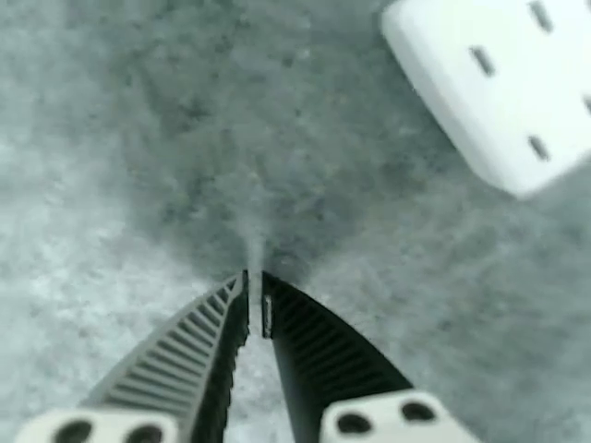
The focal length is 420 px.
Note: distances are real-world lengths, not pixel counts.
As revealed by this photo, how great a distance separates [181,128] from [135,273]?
0.145 ft

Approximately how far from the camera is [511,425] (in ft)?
0.494

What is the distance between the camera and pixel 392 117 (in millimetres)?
103

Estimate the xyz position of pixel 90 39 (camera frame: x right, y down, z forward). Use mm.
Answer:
(-45, -40, 92)

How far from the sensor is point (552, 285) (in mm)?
126

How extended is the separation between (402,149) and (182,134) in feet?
0.180

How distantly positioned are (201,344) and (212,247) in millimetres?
31

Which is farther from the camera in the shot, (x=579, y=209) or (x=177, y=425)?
(x=579, y=209)

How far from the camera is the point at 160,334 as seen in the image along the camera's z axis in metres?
0.093

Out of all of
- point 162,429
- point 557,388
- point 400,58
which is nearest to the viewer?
point 162,429

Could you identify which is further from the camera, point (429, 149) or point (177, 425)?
point (429, 149)

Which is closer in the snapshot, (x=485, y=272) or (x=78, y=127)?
(x=78, y=127)

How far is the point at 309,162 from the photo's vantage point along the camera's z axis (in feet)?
0.349

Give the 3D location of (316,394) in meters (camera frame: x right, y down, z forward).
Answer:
(0.004, 0.033, 0.081)

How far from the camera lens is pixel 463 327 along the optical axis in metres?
0.131

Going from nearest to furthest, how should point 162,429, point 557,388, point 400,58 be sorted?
point 162,429, point 400,58, point 557,388

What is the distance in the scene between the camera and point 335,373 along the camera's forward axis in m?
0.083

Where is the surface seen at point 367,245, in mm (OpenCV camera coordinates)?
(21, 6, 117)

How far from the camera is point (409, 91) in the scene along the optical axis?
10.0cm

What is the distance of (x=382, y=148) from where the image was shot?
0.346 ft

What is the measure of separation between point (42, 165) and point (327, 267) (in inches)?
3.09

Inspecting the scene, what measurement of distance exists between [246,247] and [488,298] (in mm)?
75

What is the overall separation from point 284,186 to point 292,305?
0.100ft
